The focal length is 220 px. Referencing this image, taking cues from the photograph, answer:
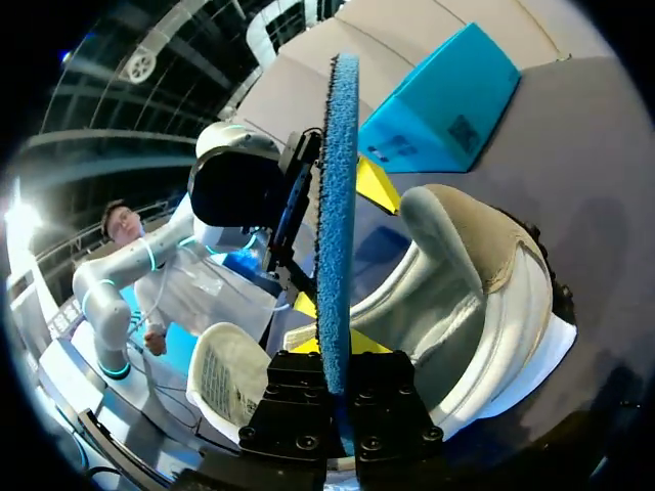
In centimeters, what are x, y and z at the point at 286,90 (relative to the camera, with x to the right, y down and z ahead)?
(-45.7, -131.6, 135.6)

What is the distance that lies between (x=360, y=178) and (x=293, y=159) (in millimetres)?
66

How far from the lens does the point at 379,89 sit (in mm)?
1387

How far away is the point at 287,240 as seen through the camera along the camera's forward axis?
19.6 centimetres

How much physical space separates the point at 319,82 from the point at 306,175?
67.58 inches

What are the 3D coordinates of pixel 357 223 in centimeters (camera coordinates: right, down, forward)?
(3.9, -7.1, 54.0)

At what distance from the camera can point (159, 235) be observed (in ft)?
1.592

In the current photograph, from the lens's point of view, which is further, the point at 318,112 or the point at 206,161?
the point at 318,112

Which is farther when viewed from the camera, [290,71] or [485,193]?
[290,71]

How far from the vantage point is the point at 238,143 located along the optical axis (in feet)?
0.668

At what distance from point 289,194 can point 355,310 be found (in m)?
0.112

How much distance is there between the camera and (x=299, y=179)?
0.171 m

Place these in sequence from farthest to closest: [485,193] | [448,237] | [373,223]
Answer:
1. [373,223]
2. [485,193]
3. [448,237]

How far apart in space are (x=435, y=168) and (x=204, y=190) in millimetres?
327

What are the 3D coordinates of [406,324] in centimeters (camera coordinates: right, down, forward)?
(4.1, 4.7, 12.8)

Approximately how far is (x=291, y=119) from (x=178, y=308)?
1.579 meters

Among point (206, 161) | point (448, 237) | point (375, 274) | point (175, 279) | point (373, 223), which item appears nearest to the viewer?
point (448, 237)

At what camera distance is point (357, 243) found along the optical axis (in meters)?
0.463

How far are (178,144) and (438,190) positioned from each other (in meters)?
6.222

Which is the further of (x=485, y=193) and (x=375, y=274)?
(x=375, y=274)

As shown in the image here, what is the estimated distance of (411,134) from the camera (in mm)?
268

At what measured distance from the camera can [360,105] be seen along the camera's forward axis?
1403mm

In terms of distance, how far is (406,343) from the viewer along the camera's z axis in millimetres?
135
